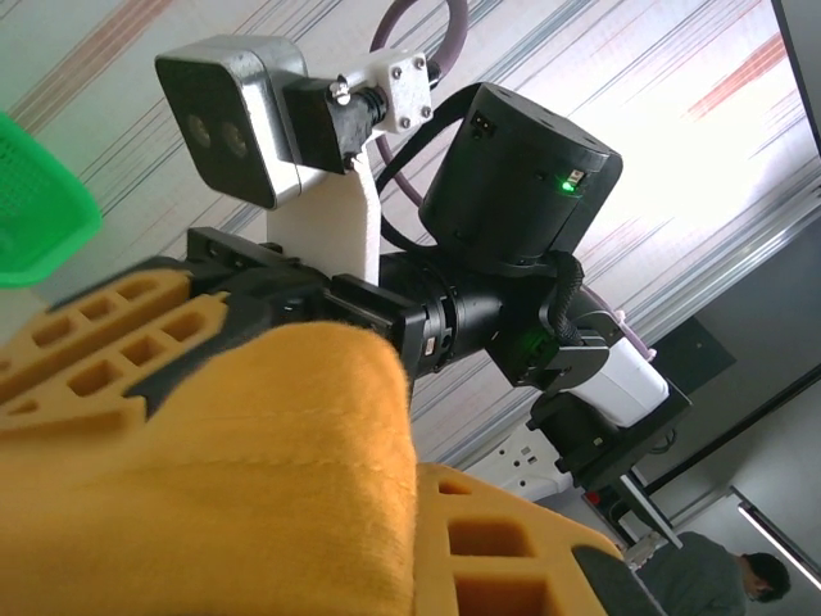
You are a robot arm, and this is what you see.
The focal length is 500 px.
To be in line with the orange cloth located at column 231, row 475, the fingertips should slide 2.1 centimetres to the left.
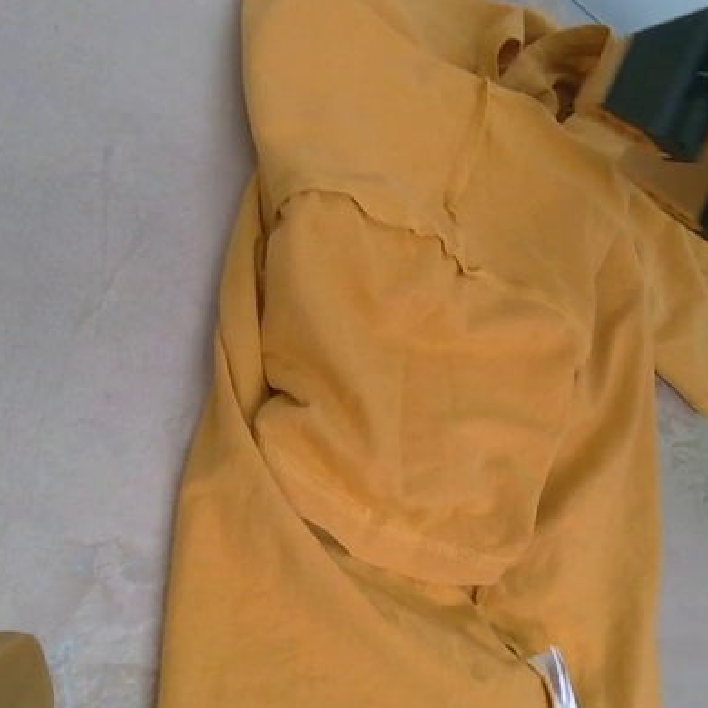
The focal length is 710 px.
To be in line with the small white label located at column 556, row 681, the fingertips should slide 8.2 centimetres to the right.
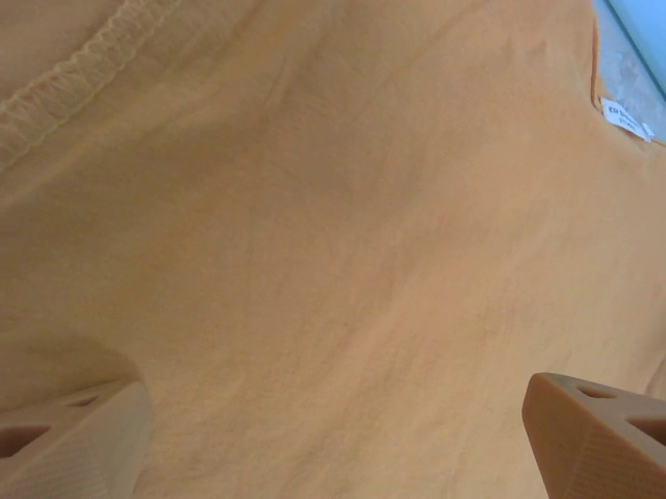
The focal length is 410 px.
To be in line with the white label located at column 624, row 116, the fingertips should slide 18.8 centimetres to the right.
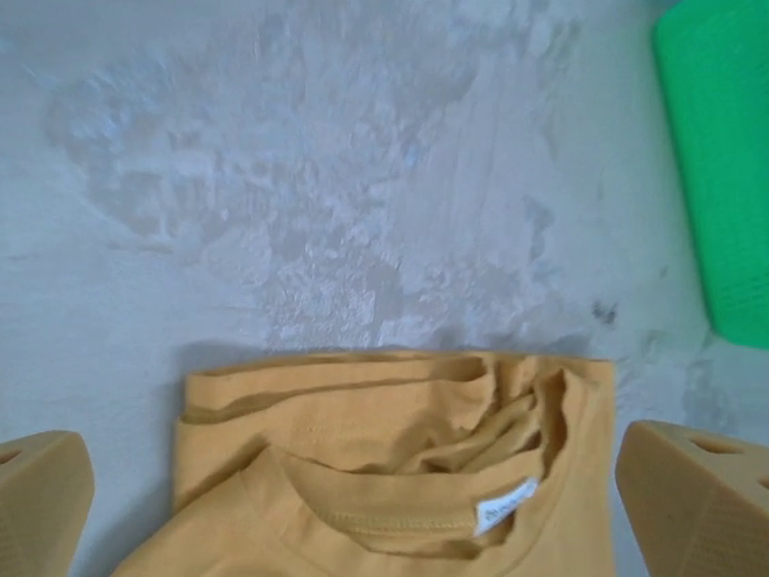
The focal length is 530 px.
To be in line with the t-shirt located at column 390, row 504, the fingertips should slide 1.9 centimetres to the right.
